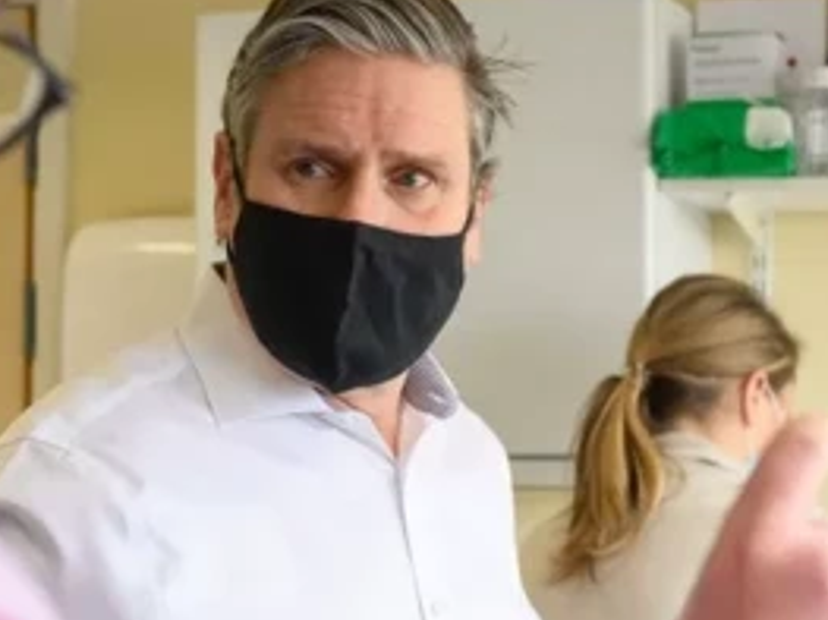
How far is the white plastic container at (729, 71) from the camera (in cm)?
271.5
